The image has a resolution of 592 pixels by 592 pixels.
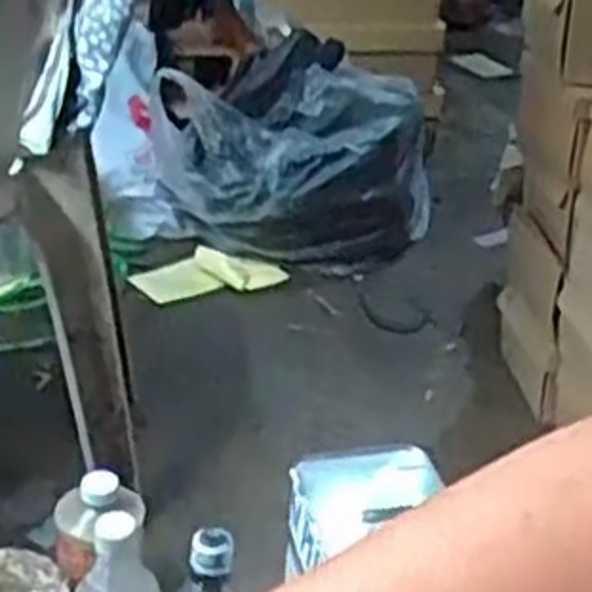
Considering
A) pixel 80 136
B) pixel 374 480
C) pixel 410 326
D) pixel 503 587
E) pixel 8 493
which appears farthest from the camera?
pixel 410 326

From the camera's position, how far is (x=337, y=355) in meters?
1.45

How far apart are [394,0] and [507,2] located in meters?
0.81

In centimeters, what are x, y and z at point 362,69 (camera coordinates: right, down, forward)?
(10.1, -34.2, 174.8)

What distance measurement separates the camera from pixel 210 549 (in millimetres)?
864

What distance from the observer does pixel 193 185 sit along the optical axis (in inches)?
61.96

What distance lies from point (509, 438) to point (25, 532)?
22.13 inches

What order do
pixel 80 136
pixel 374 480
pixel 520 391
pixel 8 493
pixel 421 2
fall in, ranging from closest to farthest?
1. pixel 374 480
2. pixel 80 136
3. pixel 8 493
4. pixel 520 391
5. pixel 421 2

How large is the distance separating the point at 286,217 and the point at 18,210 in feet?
2.16

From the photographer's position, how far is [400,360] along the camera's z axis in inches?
57.38

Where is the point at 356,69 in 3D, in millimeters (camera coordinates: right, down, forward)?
(92, -341, 1742)

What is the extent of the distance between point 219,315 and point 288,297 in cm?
12.5

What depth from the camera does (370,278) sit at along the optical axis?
62.88 inches

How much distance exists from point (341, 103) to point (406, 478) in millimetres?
780

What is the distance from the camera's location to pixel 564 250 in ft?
4.09

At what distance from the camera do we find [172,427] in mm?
1368

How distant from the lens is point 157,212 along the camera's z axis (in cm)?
162.3

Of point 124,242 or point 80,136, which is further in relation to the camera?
point 124,242

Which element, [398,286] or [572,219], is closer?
[572,219]

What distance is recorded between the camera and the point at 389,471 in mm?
894

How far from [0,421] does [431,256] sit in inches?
26.48

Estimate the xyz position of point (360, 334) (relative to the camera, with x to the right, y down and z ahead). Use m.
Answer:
(0.082, 0.048, 1.496)

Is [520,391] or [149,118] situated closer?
[520,391]
